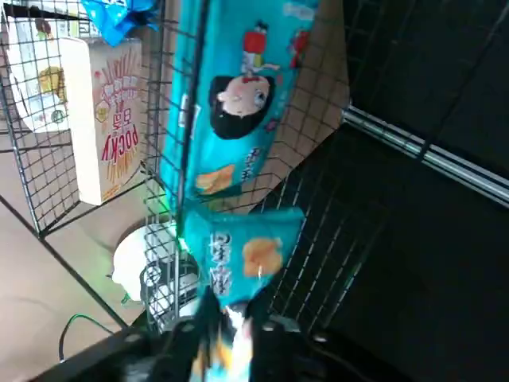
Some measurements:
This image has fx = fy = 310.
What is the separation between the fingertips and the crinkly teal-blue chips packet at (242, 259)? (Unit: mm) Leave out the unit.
35
